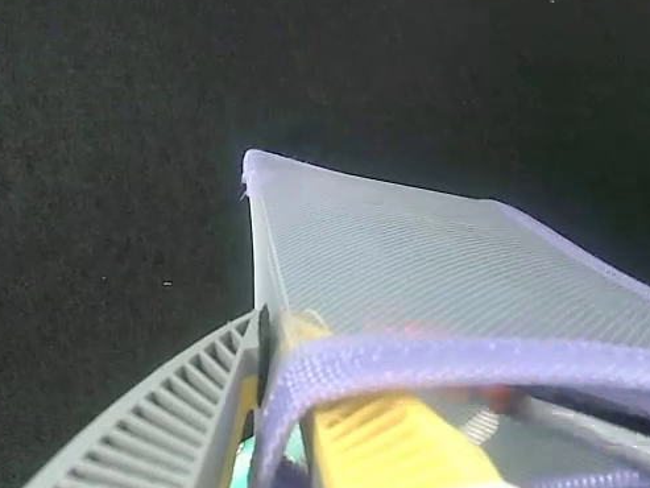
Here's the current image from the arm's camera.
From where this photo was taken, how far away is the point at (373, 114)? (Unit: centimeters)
31.8 centimeters.
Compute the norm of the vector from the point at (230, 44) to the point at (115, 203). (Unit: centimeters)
10.5 centimeters.
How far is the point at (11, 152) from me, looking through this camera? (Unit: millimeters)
317 millimeters.
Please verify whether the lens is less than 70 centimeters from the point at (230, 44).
Yep.
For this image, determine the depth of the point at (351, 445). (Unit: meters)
0.091 meters.
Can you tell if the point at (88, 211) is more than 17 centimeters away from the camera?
Yep.
